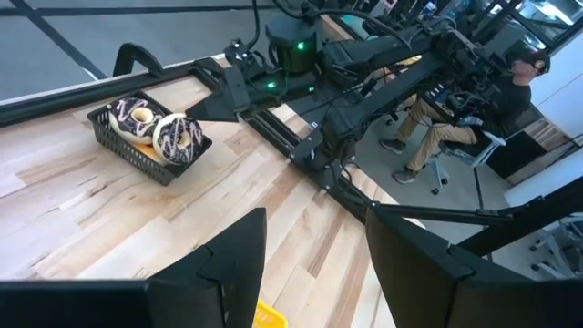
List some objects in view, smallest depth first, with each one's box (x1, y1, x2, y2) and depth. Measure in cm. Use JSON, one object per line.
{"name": "chocolate drizzled donut", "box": [107, 97, 165, 144], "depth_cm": 45.0}
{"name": "chocolate drizzled donut", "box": [153, 114, 203, 165], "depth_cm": 46.0}
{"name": "black plastic basket", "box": [87, 92, 212, 186], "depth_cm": 46.0}
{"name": "office chair", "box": [425, 85, 506, 195], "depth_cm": 217.9}

